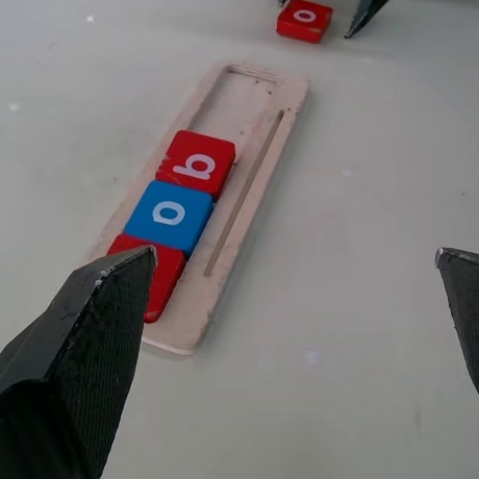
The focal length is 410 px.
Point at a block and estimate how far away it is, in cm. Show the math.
Location: (199, 160)
Opposite edges: (168, 152), (228, 173)
Span in the image = sqrt((228 - 168)**2 + (173 - 152)**2) = 64 px
Physical span ~ 3.2 cm
Distance from the camera = focal length * physical span / span in the image = 410 * 3.2 / 64 = 20.5 cm
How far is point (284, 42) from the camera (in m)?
0.276
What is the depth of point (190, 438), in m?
0.149
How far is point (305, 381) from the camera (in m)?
0.162
